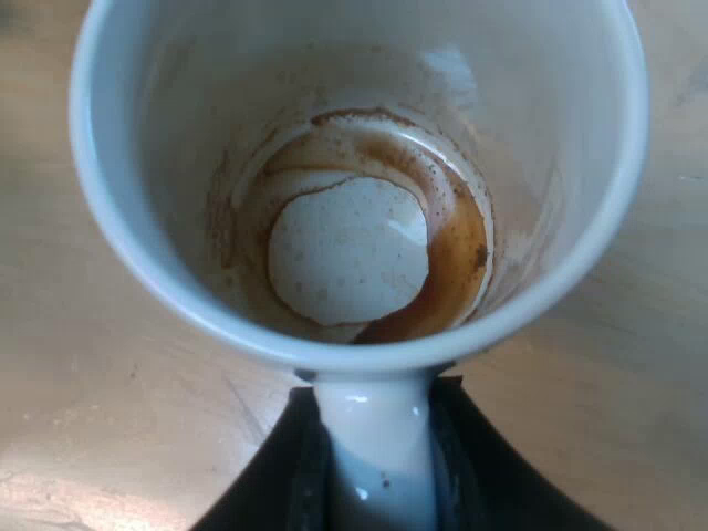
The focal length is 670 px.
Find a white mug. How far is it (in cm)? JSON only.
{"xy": [534, 85], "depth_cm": 12.5}
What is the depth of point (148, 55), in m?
0.110
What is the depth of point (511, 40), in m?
0.124
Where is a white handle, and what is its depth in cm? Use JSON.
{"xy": [377, 420], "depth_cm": 9.6}
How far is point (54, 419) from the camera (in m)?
0.363
